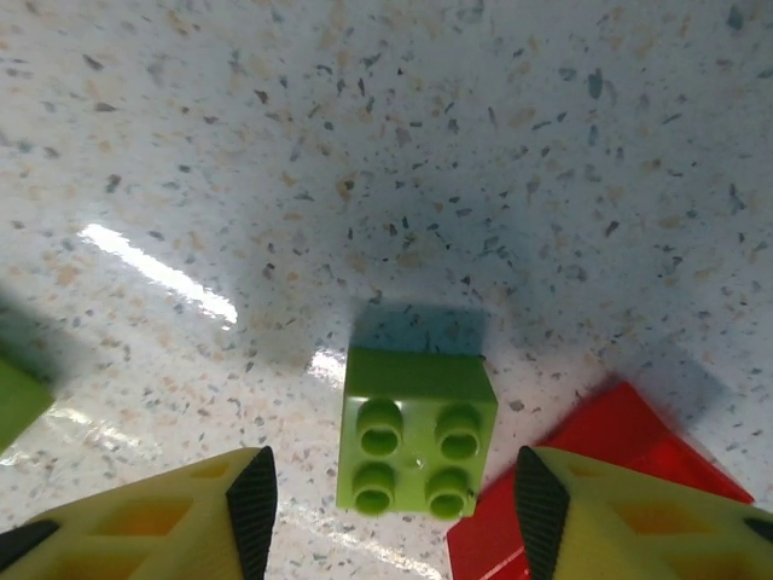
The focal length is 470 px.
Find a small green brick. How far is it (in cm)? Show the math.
Position in the image: (419, 411)
Edges: (412, 511), (423, 354)
Apparent size = sqrt((423 - 412)**2 + (511 - 354)**2) = 157 px
Actual size ~ 3.5 cm
Depth = focal length * actual size / apparent size = 470 * 3.5 / 157 = 10.5 cm
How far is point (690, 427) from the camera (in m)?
0.122
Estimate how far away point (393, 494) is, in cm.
10.0
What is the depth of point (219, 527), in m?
0.065
